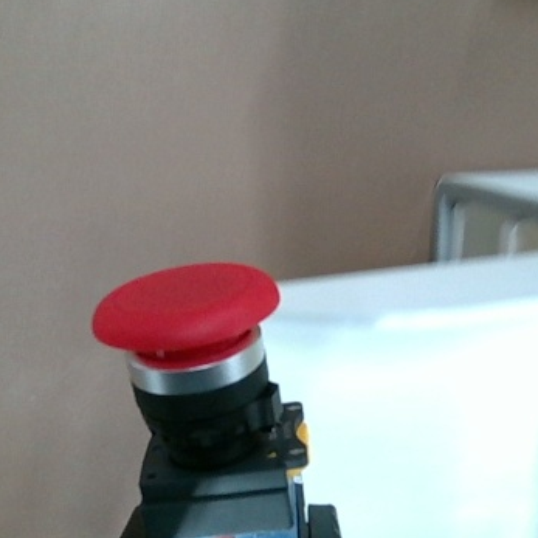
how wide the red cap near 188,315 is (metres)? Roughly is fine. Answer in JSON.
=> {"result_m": 0.04}
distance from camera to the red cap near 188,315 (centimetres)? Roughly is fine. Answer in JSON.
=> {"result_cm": 12}
